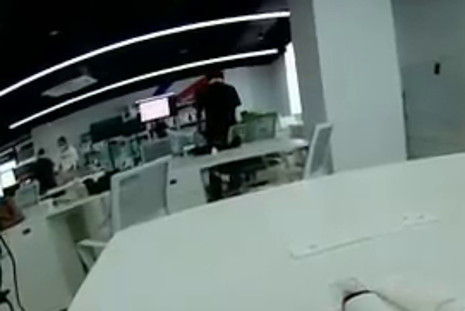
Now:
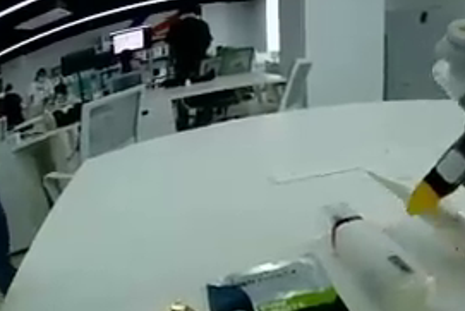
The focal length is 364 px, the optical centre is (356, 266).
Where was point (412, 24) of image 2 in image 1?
[427, 77]
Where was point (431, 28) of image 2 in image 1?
[445, 79]
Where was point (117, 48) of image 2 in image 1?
[143, 116]
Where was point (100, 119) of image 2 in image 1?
[129, 189]
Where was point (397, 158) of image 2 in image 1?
[410, 225]
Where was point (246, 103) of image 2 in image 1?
[273, 169]
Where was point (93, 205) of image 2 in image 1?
[124, 279]
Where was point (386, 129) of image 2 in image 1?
[403, 192]
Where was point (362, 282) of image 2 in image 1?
out of view
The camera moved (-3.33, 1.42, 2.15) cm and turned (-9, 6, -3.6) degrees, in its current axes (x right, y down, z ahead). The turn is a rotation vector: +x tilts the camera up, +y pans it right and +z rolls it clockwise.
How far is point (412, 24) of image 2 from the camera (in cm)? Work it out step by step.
Match in image 1: (427, 77)
Lens distortion: too large to triangulate
Depth: about 316.3 cm
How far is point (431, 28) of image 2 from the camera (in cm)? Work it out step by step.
Match in image 1: (445, 79)
Lens distortion: too large to triangulate
Depth: about 298.9 cm
